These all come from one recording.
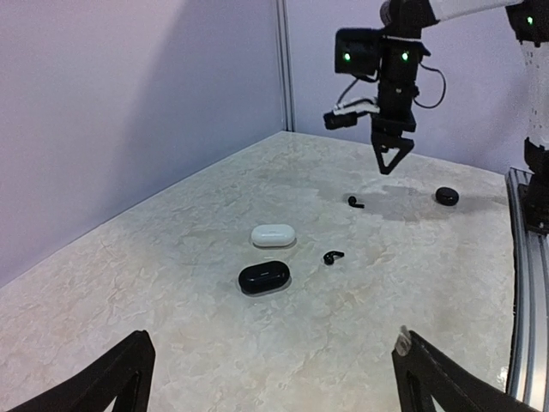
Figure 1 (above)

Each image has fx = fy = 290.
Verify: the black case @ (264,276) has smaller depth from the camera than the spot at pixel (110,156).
Yes
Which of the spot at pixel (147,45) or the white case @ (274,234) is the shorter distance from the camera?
The white case @ (274,234)
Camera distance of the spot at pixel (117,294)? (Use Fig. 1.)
36.7cm
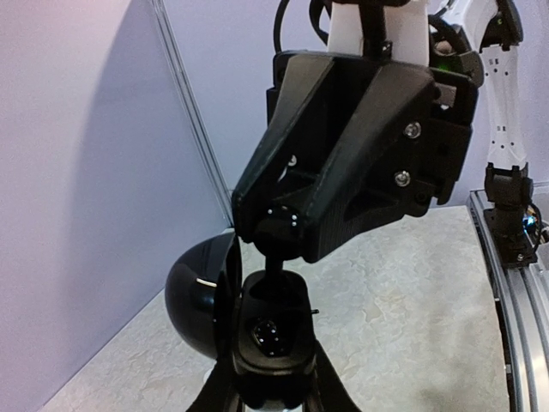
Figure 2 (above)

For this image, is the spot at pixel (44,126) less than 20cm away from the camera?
No
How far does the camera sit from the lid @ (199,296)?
7.1cm
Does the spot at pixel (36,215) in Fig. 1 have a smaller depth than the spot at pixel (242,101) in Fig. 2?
Yes
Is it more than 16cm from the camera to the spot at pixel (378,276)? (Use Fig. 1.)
Yes
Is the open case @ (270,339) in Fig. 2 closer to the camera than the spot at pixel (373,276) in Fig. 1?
Yes
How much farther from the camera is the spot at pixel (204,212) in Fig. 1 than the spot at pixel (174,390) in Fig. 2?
18.1cm
